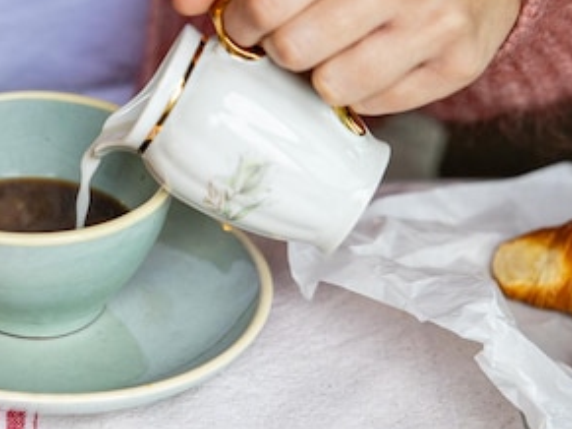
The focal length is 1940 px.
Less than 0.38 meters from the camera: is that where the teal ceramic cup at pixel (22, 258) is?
No.
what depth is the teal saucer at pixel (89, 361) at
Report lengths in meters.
0.726
